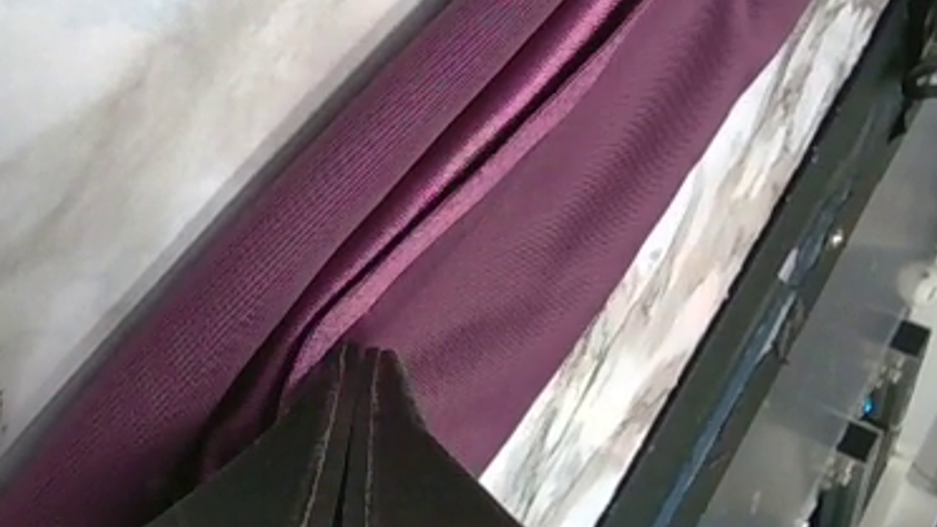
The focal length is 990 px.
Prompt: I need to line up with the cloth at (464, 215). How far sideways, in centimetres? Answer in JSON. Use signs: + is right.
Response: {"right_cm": 1.7}

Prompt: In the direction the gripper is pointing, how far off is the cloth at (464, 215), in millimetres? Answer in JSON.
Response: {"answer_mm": 25}

